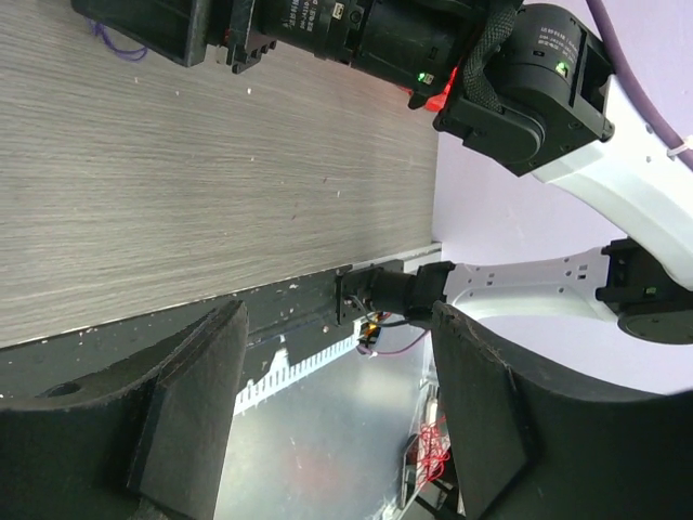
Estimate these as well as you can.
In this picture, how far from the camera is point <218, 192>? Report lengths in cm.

37.9 centimeters

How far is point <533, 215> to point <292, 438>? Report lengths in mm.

593 millimeters

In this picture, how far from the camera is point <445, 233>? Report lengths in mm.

901 millimeters

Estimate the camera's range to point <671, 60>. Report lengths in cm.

67.1 centimeters

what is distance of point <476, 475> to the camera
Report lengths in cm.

10.1 centimeters

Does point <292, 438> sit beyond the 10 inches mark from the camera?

Yes

